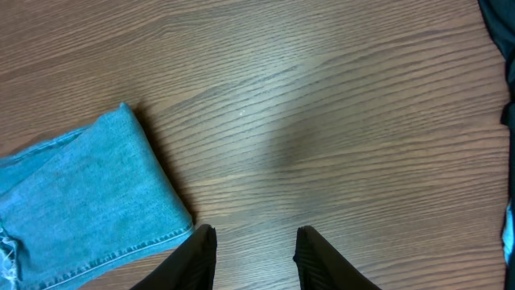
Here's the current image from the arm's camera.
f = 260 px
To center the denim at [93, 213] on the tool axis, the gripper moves 21.9 cm to the left and 16.0 cm down.
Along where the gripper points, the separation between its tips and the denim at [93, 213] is 20.5 cm.
